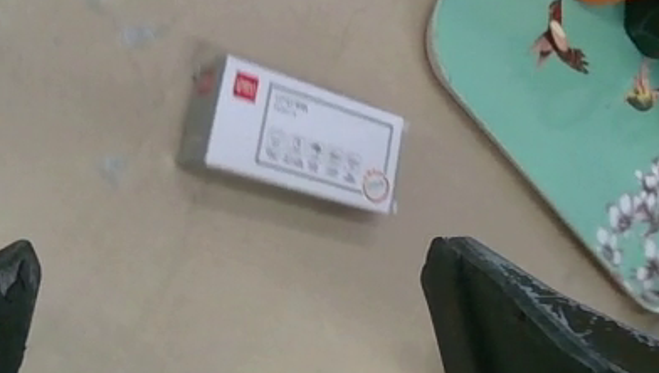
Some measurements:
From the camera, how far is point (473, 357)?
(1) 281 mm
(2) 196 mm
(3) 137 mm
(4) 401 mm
(3) 137 mm
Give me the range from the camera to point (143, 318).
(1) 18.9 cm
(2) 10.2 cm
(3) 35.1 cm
(3) 35.1 cm
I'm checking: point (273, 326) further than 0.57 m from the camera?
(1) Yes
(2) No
(2) No
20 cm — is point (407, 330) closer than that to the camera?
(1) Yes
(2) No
(2) No
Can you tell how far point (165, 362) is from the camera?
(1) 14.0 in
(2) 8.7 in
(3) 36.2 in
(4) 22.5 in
(1) 14.0 in
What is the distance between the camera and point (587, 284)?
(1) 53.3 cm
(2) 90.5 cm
(1) 53.3 cm
